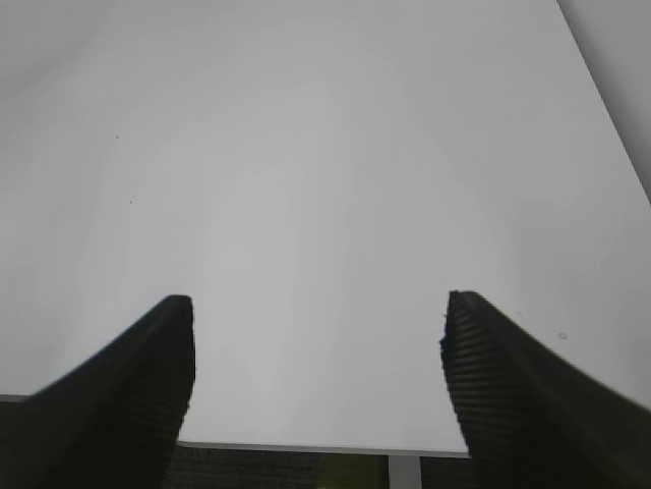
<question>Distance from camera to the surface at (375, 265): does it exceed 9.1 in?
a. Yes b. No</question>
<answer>a. Yes</answer>
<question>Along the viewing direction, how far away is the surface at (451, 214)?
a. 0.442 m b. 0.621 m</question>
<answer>a. 0.442 m</answer>
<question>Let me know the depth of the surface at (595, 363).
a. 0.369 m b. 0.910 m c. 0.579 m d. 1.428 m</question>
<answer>a. 0.369 m</answer>
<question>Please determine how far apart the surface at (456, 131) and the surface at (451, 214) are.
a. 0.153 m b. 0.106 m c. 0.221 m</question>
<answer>b. 0.106 m</answer>
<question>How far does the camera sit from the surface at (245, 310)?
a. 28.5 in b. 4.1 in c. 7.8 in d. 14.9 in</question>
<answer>d. 14.9 in</answer>
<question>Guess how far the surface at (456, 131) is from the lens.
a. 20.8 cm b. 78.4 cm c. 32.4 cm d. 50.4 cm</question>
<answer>d. 50.4 cm</answer>
